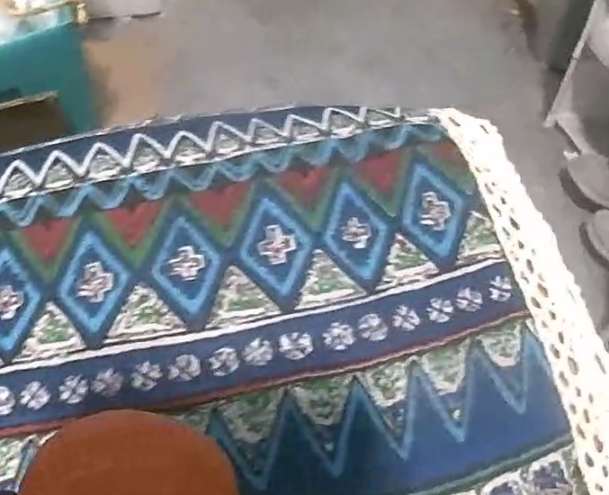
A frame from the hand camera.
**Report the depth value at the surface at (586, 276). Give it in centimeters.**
77.7 centimeters.

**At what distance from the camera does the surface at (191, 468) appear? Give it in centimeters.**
9.0 centimeters.

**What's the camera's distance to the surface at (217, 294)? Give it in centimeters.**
21.2 centimeters.

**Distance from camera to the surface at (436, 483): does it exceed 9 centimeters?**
Yes.

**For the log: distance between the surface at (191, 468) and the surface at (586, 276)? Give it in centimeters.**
82.6 centimeters.

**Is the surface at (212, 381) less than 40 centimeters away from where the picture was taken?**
Yes.

